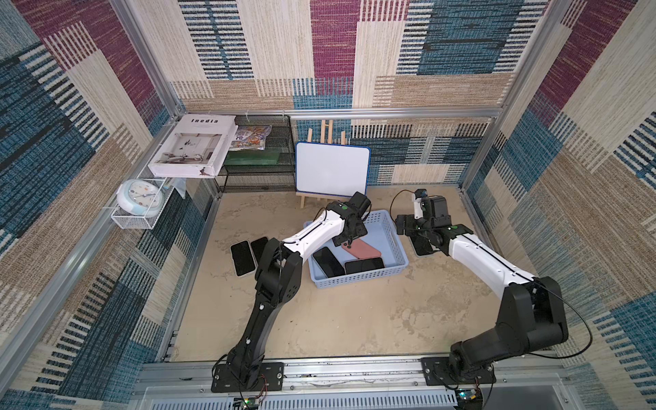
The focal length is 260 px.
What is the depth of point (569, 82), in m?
0.713
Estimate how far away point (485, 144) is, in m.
1.064
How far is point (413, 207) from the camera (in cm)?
81.7
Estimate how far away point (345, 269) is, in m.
0.939
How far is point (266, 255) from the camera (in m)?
0.583
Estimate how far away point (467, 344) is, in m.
0.633
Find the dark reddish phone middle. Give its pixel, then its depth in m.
(420, 249), 1.012 m
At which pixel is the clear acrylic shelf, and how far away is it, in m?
(138, 222), 0.673 m
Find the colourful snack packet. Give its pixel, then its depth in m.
(249, 137), 0.865 m
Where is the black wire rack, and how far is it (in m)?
(270, 168), 1.171 m
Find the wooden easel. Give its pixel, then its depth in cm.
(329, 125), 98.7 cm
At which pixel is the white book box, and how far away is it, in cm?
(198, 145), 76.7 cm
